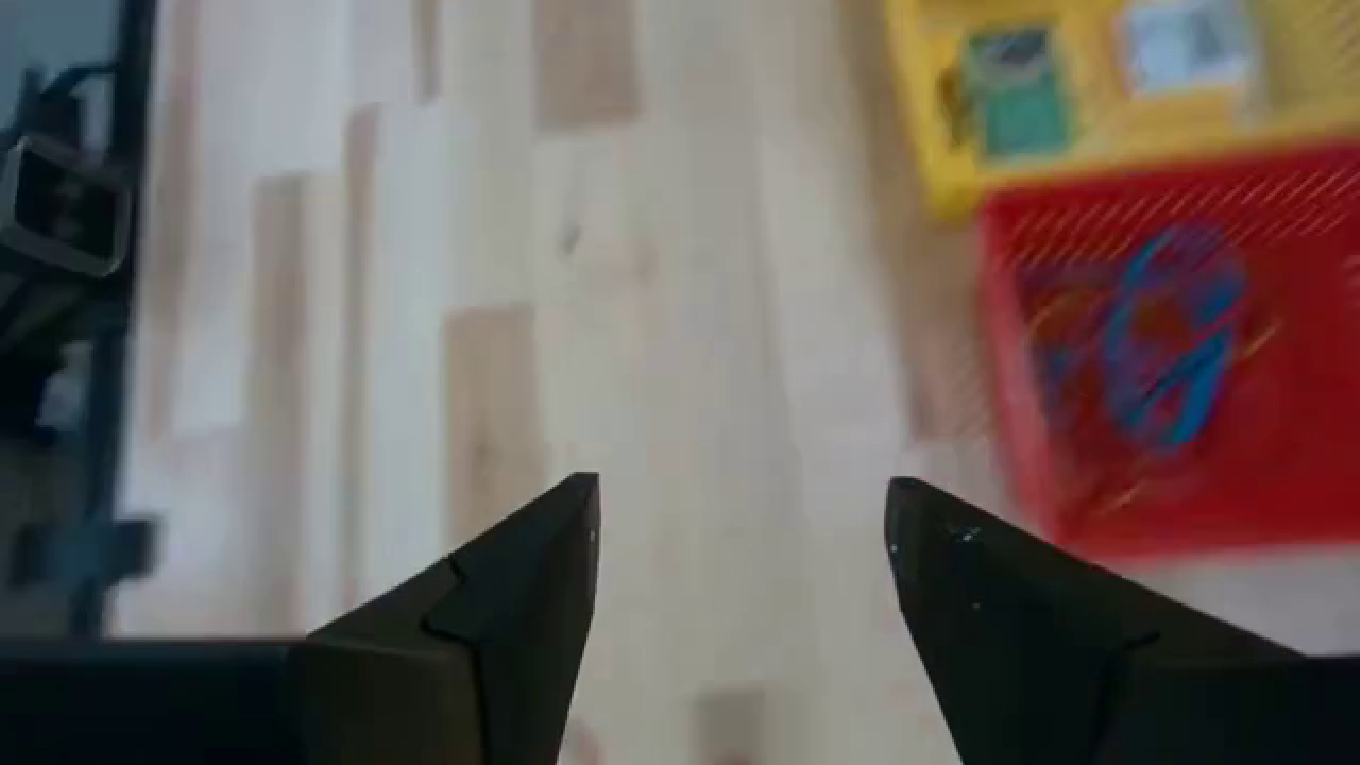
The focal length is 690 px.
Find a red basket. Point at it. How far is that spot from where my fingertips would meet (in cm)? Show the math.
Where the fingertips would meet: at (747, 502), depth ≈ 10.9 cm
Red basket: at (1259, 485), depth ≈ 22.9 cm
Ahead = object depth − fingertip depth = 22.9 − 10.9 = 12.0 cm
Right of the fingertips ≈ 18.4 cm
Down from the fingertips ≈ 1.5 cm
Total distance = √(ahead² + right² + down²) = √(12.0² + 18.4² + 1.5²) = 22.0 cm
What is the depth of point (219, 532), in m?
0.274
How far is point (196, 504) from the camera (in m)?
0.277
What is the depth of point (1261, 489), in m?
0.229
